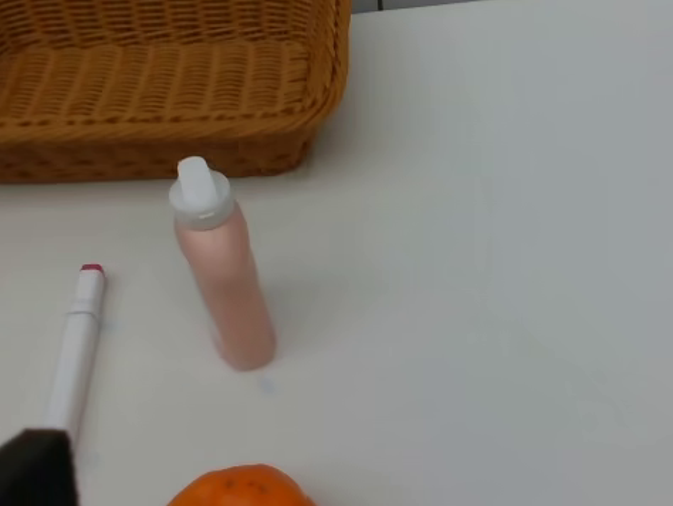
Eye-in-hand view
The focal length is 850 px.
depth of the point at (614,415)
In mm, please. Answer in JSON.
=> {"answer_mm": 414}
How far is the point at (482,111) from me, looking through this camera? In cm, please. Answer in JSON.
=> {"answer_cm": 57.9}
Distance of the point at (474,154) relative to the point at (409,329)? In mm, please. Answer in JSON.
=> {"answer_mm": 147}
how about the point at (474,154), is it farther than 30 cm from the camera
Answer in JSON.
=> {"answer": true}
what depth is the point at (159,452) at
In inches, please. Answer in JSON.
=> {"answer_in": 16.8}
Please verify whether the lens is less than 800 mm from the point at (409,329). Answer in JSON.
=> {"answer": true}
